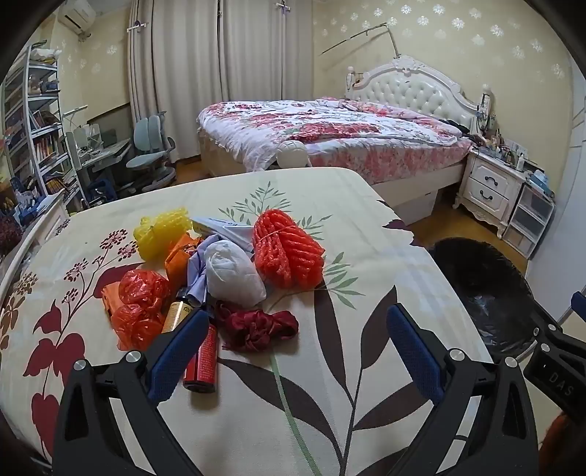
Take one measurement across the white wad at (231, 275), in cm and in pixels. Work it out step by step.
Physical size ≈ 4.2 cm
Endpoints: (206, 288), (254, 264)
Size in pixels = √((254 − 206)² + (288 − 264)²) = 54 px
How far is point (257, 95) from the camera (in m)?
2.411
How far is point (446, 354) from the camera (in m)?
0.063
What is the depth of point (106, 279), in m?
0.207
